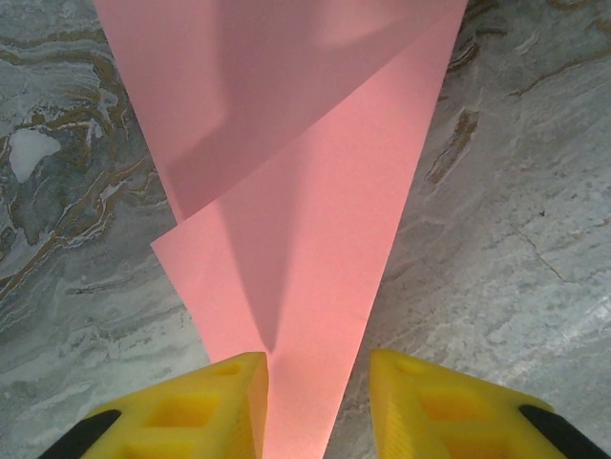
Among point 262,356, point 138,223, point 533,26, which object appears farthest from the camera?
point 138,223

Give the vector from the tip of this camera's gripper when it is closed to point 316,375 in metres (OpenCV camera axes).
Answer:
(0.001, 0.009, 0.021)

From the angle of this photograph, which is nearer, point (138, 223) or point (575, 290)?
point (575, 290)

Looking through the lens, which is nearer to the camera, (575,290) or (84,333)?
(575,290)

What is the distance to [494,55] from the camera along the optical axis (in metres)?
0.110

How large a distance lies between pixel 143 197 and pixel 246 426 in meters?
0.089

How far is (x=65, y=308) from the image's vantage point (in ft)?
0.436

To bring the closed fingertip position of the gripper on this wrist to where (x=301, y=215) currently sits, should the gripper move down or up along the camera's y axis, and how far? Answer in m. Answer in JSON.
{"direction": "up", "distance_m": 0.040}

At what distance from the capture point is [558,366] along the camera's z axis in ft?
0.345

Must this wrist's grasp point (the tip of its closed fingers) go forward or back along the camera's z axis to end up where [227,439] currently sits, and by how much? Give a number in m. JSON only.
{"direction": "back", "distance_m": 0.035}

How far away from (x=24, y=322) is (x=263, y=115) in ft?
0.379

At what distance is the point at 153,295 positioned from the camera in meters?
0.127

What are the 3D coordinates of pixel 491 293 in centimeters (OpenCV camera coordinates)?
(5.3, 1.8, 10.9)

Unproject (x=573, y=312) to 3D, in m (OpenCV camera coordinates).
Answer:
(0.075, 0.023, 0.105)

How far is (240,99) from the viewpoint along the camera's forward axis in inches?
4.82

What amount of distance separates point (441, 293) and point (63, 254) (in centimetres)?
13.0

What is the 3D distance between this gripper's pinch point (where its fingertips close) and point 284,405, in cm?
3.2

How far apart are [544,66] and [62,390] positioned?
19.0 cm

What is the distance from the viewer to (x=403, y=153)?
0.113m

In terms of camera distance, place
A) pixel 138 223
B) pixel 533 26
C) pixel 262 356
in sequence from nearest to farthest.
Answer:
pixel 262 356
pixel 533 26
pixel 138 223

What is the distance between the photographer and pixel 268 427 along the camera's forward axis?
11.7cm

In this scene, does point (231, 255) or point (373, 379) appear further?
point (231, 255)

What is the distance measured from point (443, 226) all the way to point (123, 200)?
10.7 centimetres

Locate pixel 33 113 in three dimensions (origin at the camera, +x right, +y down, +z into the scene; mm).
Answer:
(-103, -43, 137)

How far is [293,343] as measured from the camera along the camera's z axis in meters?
0.115

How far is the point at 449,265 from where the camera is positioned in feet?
0.365

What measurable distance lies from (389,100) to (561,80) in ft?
0.161
